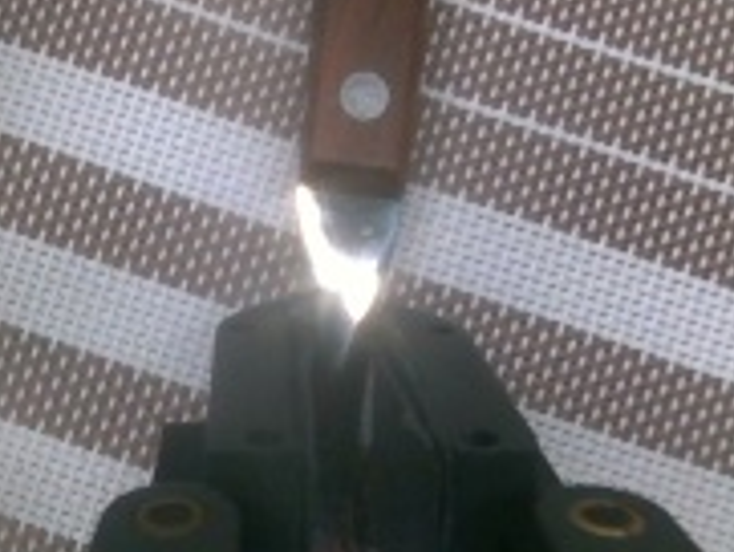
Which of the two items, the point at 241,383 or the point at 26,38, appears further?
the point at 26,38

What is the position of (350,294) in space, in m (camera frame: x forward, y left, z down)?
(0.098, 0.002, 0.002)

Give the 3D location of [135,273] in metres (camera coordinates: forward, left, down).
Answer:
(0.108, 0.029, 0.000)

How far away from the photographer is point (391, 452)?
82 millimetres

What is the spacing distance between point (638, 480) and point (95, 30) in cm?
8.9

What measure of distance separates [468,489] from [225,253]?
0.050 m

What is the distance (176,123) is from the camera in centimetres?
11.1

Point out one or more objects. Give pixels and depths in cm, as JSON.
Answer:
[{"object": "fork", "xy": [362, 66], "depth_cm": 9.3}]

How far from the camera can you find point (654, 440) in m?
0.114

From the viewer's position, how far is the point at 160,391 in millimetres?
107

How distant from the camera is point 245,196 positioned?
0.365ft

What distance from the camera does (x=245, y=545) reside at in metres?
0.071

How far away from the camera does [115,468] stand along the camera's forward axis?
10.5cm

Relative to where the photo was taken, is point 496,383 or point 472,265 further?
point 472,265

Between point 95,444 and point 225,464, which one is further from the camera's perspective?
point 95,444

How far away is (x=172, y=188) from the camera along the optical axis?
0.110 m

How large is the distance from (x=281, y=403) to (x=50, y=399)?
0.141 feet

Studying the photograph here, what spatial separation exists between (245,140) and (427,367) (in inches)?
1.71
